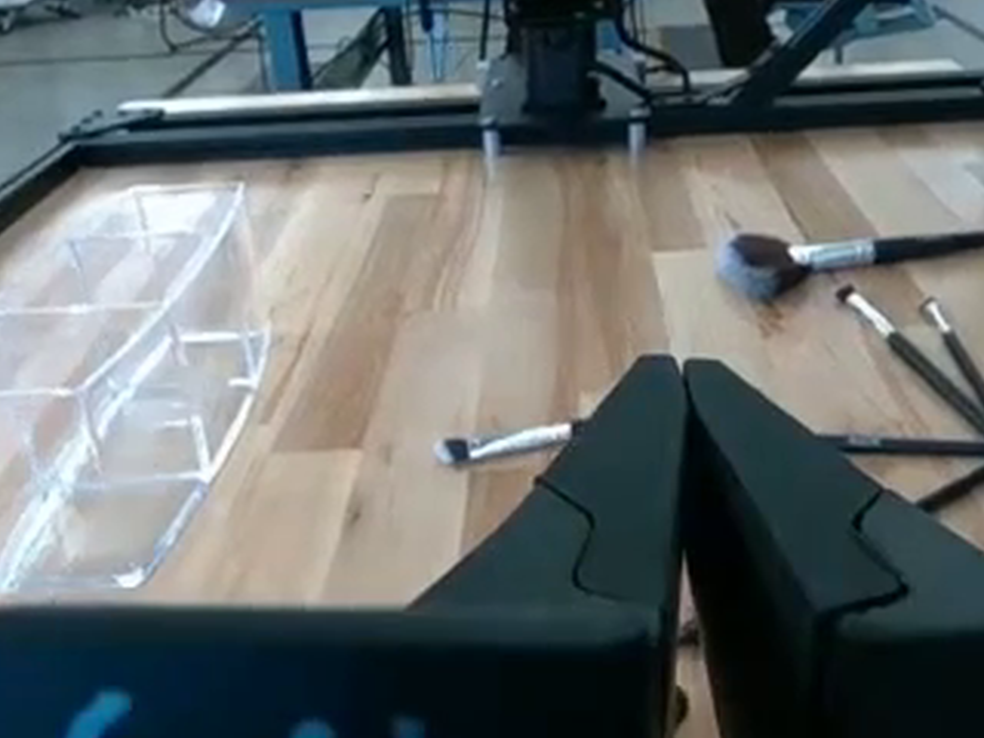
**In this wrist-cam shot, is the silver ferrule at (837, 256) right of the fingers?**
Yes.

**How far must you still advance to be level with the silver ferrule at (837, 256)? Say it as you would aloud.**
Forty centimetres.

